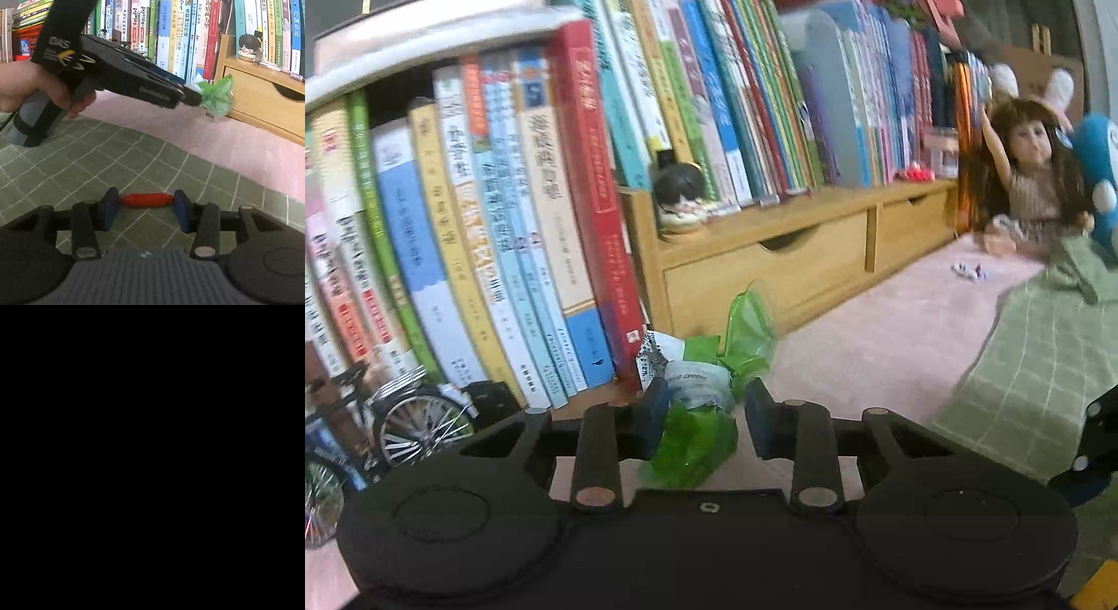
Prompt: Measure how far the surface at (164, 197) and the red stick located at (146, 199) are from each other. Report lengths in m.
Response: 0.015 m

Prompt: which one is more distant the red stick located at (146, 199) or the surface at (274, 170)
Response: the surface at (274, 170)

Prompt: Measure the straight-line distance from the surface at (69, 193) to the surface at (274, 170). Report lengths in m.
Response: 0.220 m

